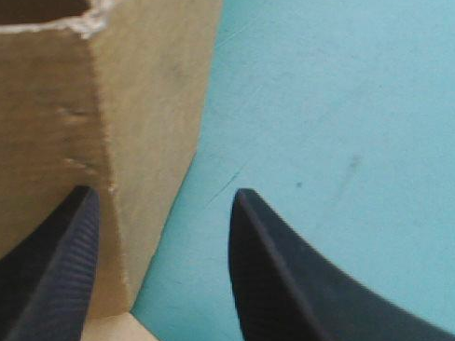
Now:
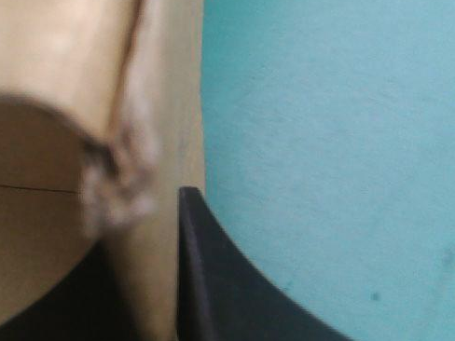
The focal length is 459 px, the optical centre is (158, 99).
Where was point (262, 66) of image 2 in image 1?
[234, 22]
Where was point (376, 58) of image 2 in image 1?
[319, 24]
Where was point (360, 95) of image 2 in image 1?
[304, 49]
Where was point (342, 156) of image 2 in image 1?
[286, 90]
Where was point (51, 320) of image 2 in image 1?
on the gripper
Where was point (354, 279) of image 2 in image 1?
[285, 174]
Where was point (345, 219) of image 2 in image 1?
[283, 133]
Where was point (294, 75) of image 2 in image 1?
[257, 31]
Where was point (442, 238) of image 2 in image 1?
[351, 151]
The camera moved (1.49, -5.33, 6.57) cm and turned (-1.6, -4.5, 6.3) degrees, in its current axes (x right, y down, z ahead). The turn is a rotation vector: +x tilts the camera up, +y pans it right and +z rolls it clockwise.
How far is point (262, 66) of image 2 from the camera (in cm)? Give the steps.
Same point in image 1: (234, 22)
Lens distortion: small
Without the rotation = (234, 22) rotated by (1.6, 4.5, -6.3) degrees = (262, -3)
Shift in y = -3 - 66 = -69 px
Pixels from centre = -3 - 99 = -102 px
Depth = (focal length · move down - pixels from centre · move ahead) / shift = (459 · (-5.33) - (-102) · 6.57) / (-69) = (-2446.47 - (-670.14)) / (-69) = -1776.33 / (-69) = 25.7 cm
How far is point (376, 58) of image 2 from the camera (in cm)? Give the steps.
Same point in image 1: (319, 24)
Lens distortion: small
Without the rotation = (319, 24) rotated by (1.6, 4.5, -6.3) degrees = (351, -12)
Shift in y = -12 - 58 = -70 px
Pixels from centre = -12 - 99 = -111 px
Depth = (focal length · move down - pixels from centre · move ahead) / shift = (459 · (-5.33) - (-111) · 6.57) / (-70) = (-2446.47 - (-729.27)) / (-70) = -1717.2 / (-70) = 24.5 cm
